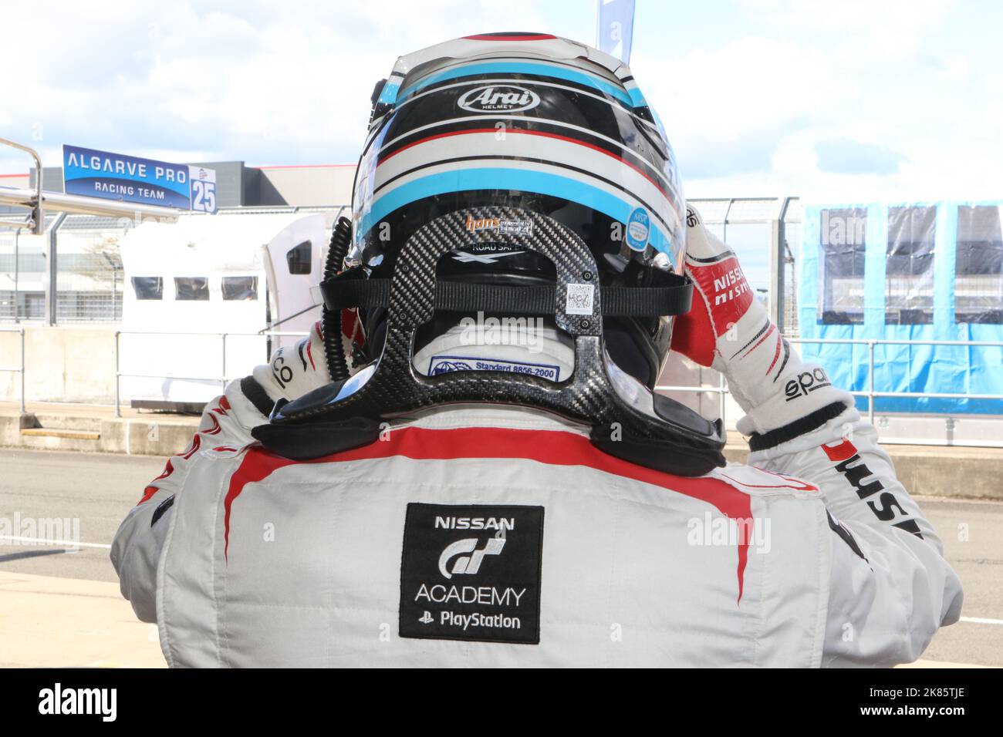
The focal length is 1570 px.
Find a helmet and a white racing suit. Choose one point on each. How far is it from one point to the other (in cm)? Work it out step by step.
Helmet: at (515, 237), depth: about 117.8 cm
White racing suit: at (527, 546), depth: about 106.9 cm
Offset in the image plane: about 21.9 cm
Depth offset = 117.8 - 106.9 = 10.9 cm
Total distance = sqrt(offset in the image plane^2 + depth offset^2) = sqrt(21.9^2 + 10.9^2) = 24.5 cm
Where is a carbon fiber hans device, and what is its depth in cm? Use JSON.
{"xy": [567, 400], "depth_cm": 111.2}
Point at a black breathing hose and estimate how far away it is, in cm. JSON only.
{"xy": [335, 316], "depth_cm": 137.7}
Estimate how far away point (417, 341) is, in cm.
118.1
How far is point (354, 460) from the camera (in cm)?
112.9
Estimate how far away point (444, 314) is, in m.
1.168
